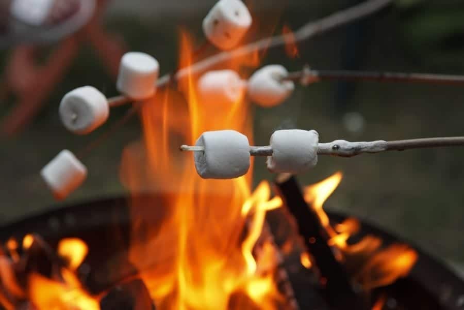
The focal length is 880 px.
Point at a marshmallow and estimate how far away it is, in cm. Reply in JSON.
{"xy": [222, 155], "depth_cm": 45.9}
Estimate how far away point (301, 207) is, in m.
0.605
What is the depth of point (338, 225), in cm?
66.5
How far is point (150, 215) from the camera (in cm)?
68.0
